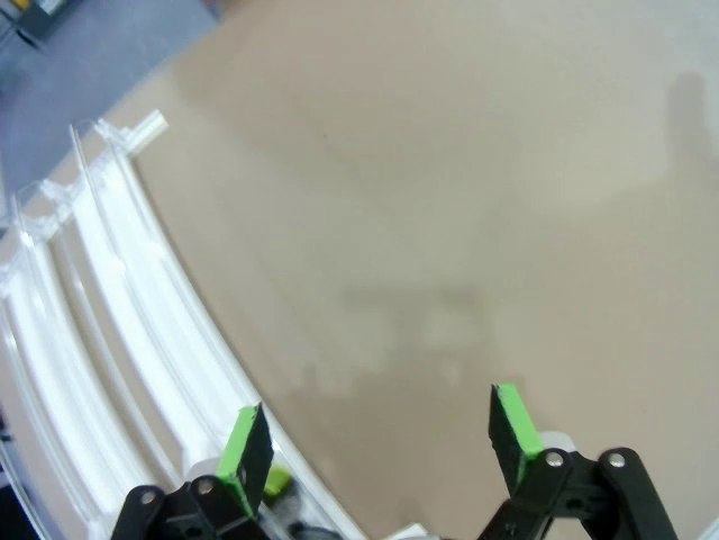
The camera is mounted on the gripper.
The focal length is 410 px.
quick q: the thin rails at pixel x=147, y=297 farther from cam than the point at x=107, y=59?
no

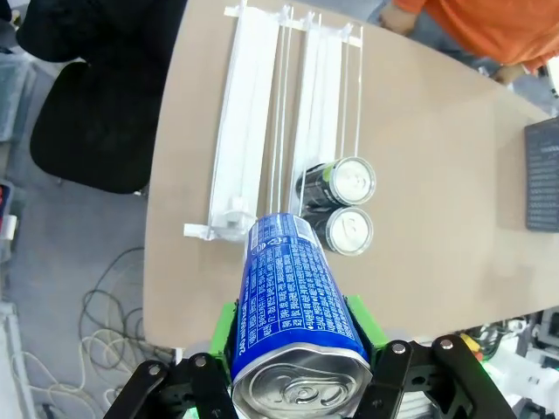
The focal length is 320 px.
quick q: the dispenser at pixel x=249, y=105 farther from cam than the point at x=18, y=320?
no

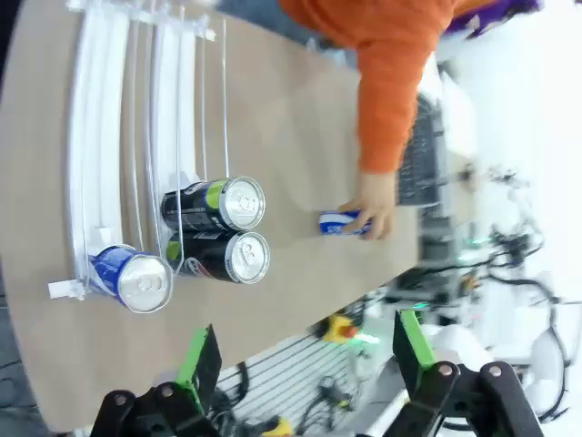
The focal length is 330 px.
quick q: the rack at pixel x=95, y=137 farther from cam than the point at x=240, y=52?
no

